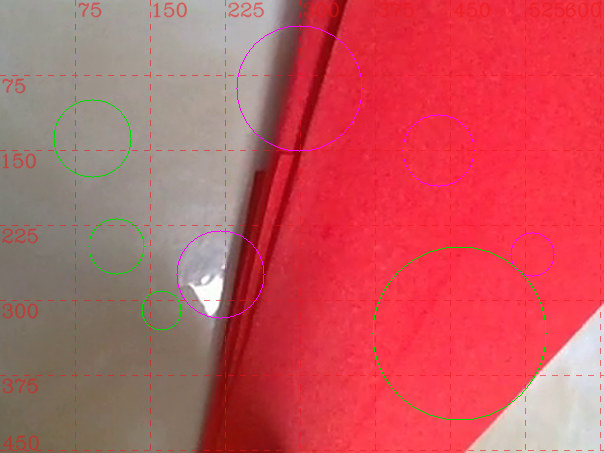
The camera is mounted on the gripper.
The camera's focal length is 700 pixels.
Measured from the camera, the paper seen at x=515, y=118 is 10 cm away.
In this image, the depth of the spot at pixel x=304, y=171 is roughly 8 cm.
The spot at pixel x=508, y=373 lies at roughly 12 cm from the camera.
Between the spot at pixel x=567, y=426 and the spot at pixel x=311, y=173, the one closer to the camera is the spot at pixel x=311, y=173.
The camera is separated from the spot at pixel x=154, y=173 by 7 cm.
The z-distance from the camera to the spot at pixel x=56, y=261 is 7 cm.
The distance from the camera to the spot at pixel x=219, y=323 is 8 cm.
